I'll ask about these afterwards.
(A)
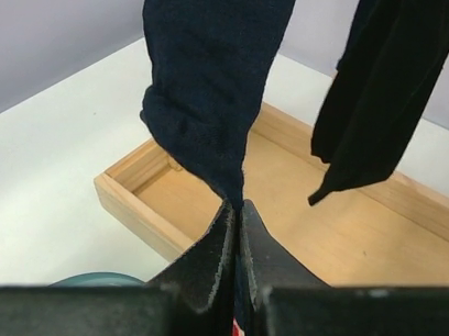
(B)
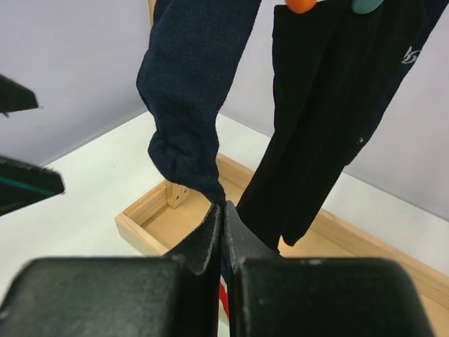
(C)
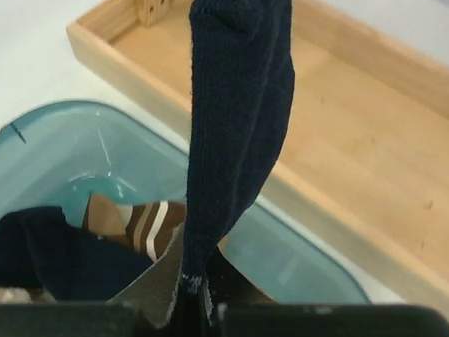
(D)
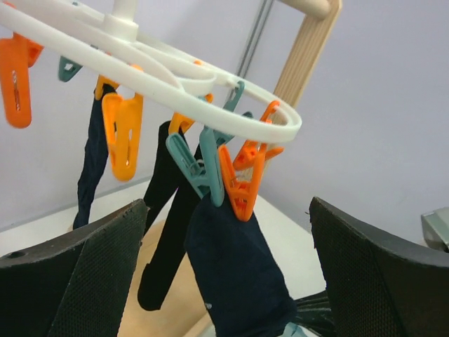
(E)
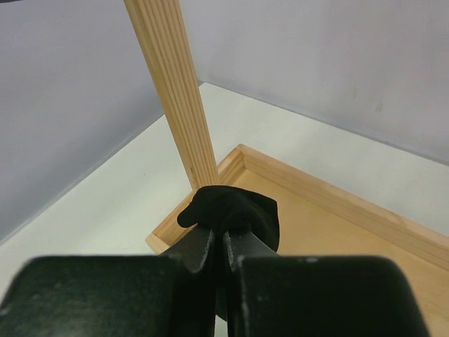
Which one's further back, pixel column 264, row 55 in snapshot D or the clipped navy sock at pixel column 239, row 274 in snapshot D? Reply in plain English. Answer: I'd go with pixel column 264, row 55 in snapshot D.
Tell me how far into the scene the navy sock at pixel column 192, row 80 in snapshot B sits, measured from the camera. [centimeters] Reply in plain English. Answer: The depth is 13.6 centimeters.
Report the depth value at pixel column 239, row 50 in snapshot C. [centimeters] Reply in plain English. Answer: Pixel column 239, row 50 in snapshot C sits about 8.3 centimeters away.
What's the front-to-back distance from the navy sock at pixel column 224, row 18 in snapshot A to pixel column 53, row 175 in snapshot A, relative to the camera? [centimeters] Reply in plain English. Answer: Just about 43.3 centimeters.
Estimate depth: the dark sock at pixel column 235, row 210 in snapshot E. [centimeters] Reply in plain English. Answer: 11.0 centimeters, roughly.
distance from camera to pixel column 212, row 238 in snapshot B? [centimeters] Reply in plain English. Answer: 9.3 centimeters or so.
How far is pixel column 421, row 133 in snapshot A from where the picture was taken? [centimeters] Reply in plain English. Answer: Approximately 61.8 centimeters.
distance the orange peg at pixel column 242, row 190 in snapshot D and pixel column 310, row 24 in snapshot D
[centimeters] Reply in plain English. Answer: 36.9 centimeters
